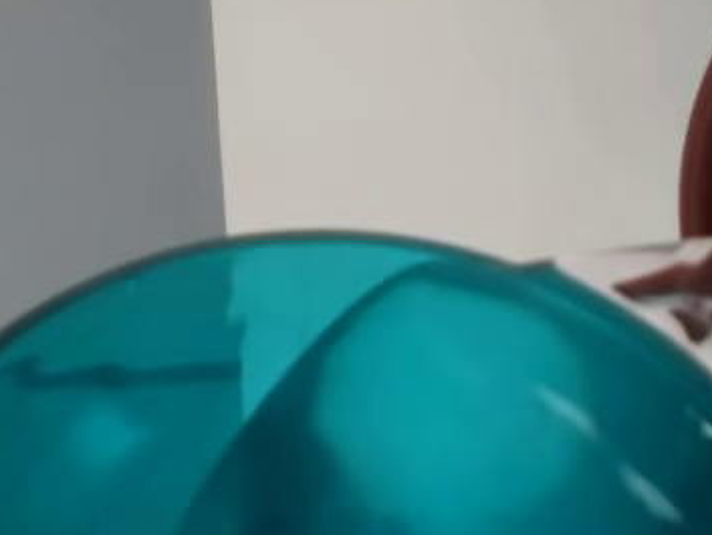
Tell me the distance between the camera and pixel <541, 186>. Use cm.
28.1
Tell which is farther away: pixel <517, 136> or pixel <303, 132>.
pixel <303, 132>
distance camera pixel <448, 217>
Use cm.
30.1
How far off is pixel <670, 11> from whoever took this picture? Use cm.
25.8
